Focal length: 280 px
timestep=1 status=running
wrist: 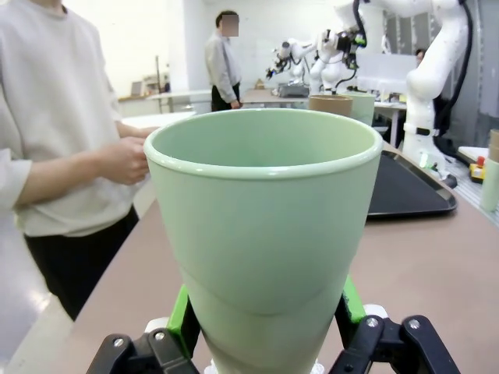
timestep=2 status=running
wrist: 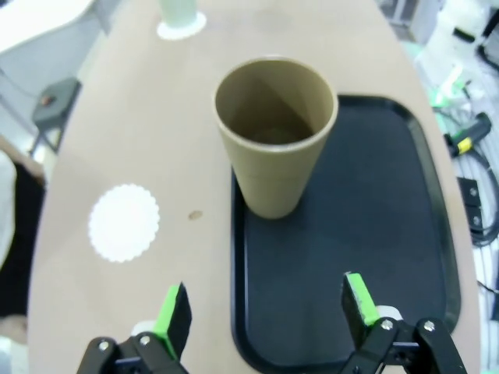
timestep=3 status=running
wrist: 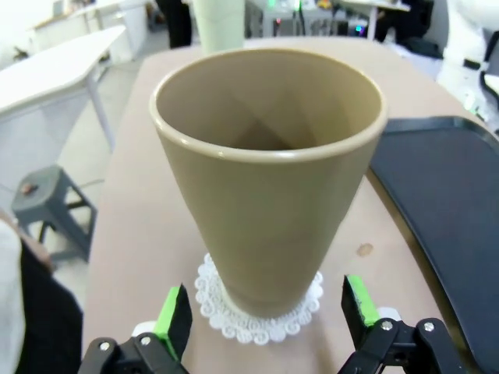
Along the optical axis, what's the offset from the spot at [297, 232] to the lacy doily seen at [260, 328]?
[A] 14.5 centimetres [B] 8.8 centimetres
B

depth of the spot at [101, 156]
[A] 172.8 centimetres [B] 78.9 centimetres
A

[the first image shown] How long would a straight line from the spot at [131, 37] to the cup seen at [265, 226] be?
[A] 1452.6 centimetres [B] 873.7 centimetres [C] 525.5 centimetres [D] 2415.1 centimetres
C

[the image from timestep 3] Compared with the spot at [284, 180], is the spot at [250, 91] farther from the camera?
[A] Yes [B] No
A

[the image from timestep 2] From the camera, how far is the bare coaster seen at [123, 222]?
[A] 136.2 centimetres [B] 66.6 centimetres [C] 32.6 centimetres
C

